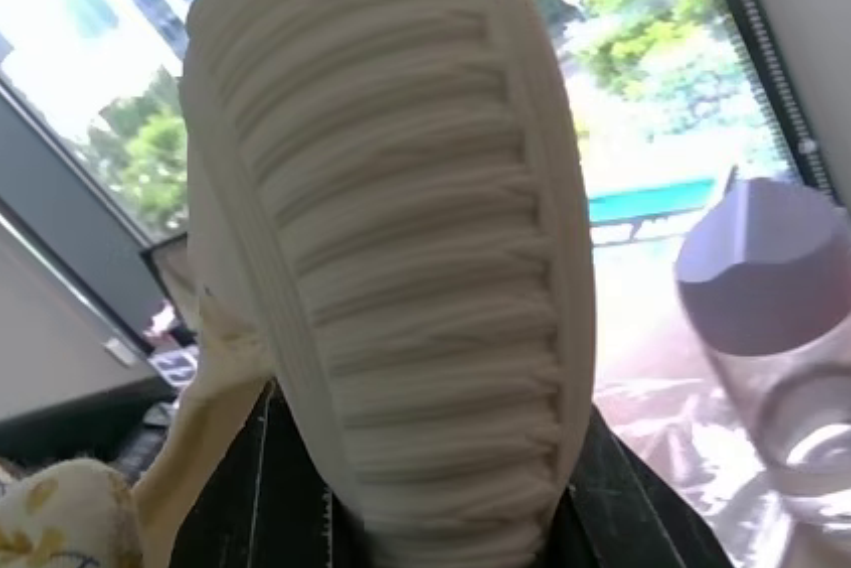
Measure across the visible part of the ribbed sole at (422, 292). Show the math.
Physical size ≈ 2.8 cm
Endpoints: (256, 322), (590, 263)
Size in the image = √((590 - 256)² + (322 - 263)²) = 339 px
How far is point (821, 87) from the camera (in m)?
0.846
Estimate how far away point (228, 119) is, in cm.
6.5
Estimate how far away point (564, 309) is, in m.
0.061
